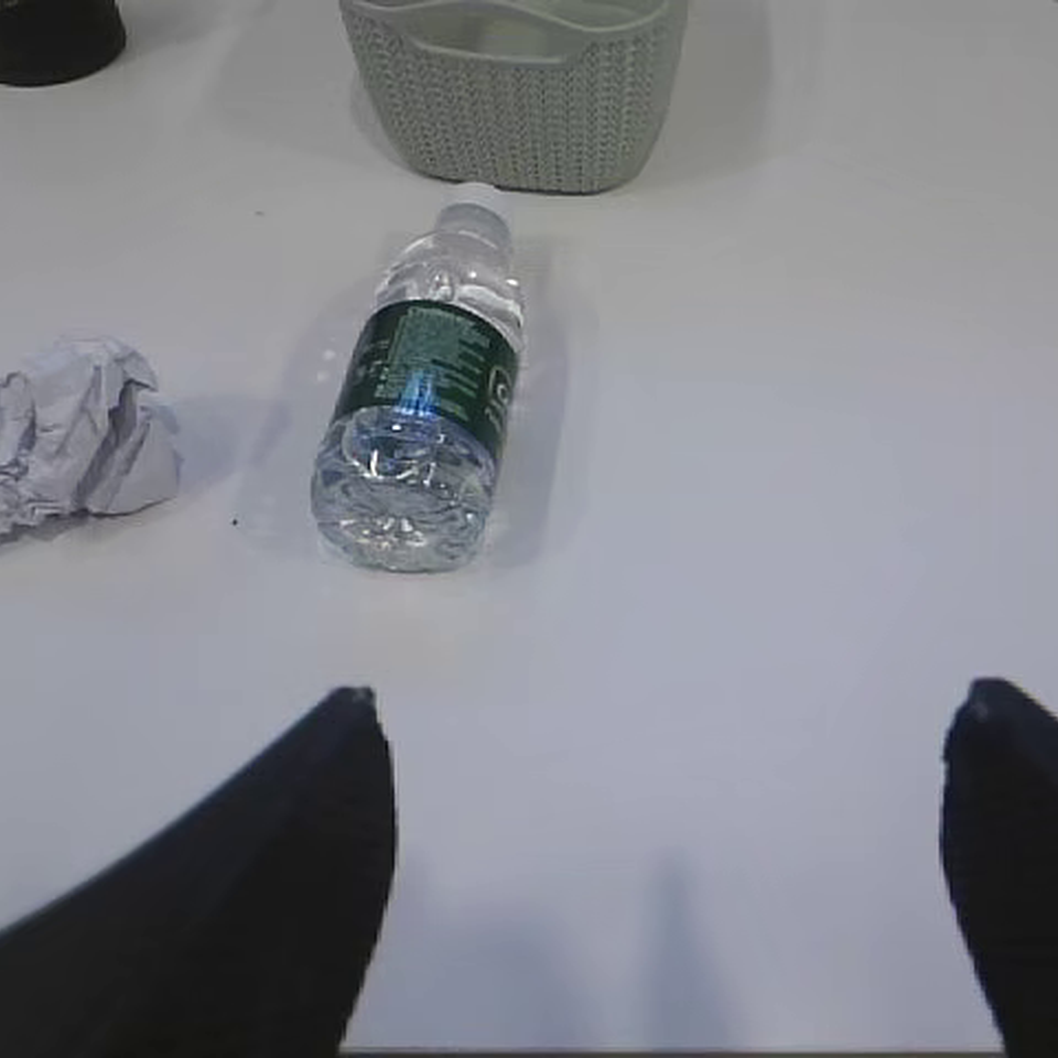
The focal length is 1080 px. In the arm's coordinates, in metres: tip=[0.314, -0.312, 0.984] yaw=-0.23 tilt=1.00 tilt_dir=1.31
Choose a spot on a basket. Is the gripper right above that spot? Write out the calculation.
Basket: pixel (510, 93)
Spot straight below the gripper: (621, 1003)
Error right in the image ≈ -0.051 m
Error up in the image ≈ 0.360 m
Image right, in the arm's axes = (cos(yaw), sin(yaw)) = (cos(-0.23), sin(-0.23)) = (0.974, -0.228)
Image up, in the arm's axes = (-sin(yaw), cos(yaw)) = (0.228, 0.974)
Move = error right * image right + error up * image up = -0.051 * (0.974, -0.228) + 0.360 * (0.228, 0.974) = (0.032, 0.362) m
Target = tip + move = (0.314, -0.312) + (0.032, 0.362) = (0.346, 0.050) m
Distance to move = sqrt(0.032^2 + 0.362^2) = 0.363 m
Lined up (within 0.02 m)? 0.363 >= 0.02, so no
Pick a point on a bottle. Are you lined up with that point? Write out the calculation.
Bottle: pixel (413, 446)
Spot straight below the gripper: (621, 1003)
Error right in the image ≈ -0.071 m
Error up in the image ≈ 0.161 m
Image right, in the arm's axes = (cos(yaw), sin(yaw)) = (cos(-0.23), sin(-0.23)) = (0.974, -0.228)
Image up, in the arm's axes = (-sin(yaw), cos(yaw)) = (0.228, 0.974)
Move = error right * image right + error up * image up = -0.071 * (0.974, -0.228) + 0.161 * (0.228, 0.974) = (-0.032, 0.173) m
Target = tip + move = (0.314, -0.312) + (-0.032, 0.173) = (0.282, -0.139) m
Distance to move = sqrt((-0.032)^2 + 0.173^2) = 0.176 m
Lined up (within 0.02 m)? 0.176 >= 0.02, so no
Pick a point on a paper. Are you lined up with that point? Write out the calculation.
Paper: pixel (65, 439)
Spot straight below the gripper: (621, 1003)
Error right in the image ≈ -0.185 m
Error up in the image ≈ 0.169 m
Image right, in the arm's axes = (cos(yaw), sin(yaw)) = (cos(-0.23), sin(-0.23)) = (0.974, -0.228)
Image up, in the arm's axes = (-sin(yaw), cos(yaw)) = (0.228, 0.974)
Move = error right * image right + error up * image up = -0.185 * (0.974, -0.228) + 0.169 * (0.228, 0.974) = (-0.142, 0.207) m
Target = tip + move = (0.314, -0.312) + (-0.142, 0.207) = (0.172, -0.105) m
Distance to move = sqrt((-0.142)^2 + 0.207^2) = 0.251 m
Lined up (within 0.02 m)? 0.251 >= 0.02, so no
